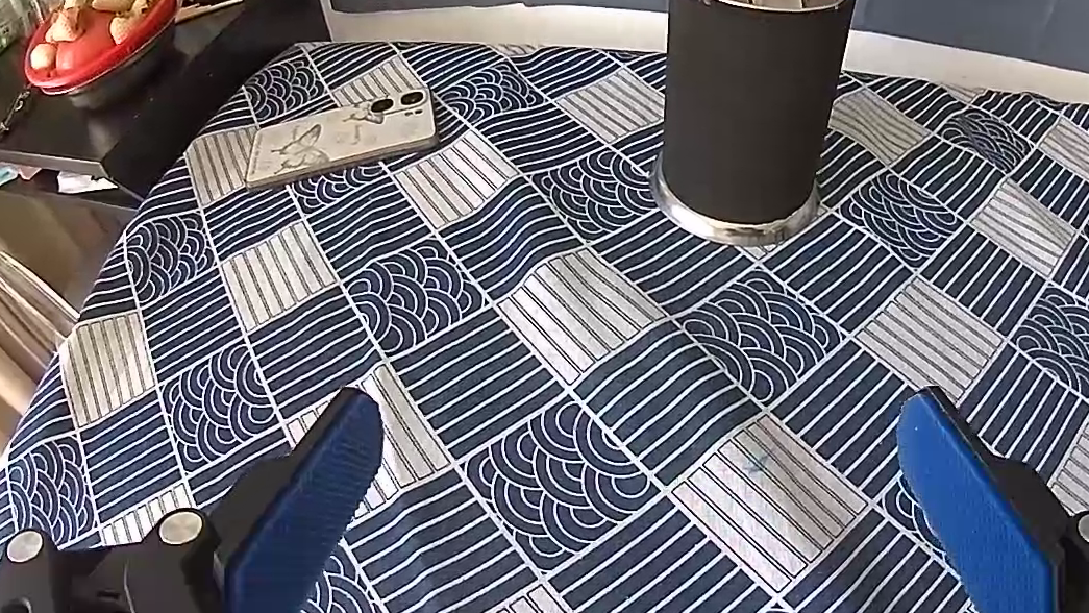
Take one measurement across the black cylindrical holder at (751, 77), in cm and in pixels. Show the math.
Real size: about 10.0 cm
Edges: (666, 85), (834, 98)
Size in the image = sqrt((834 - 666)^2 + (98 - 85)^2) = 169 px
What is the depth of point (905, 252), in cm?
40.5
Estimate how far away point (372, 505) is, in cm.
28.1
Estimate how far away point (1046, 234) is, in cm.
40.7
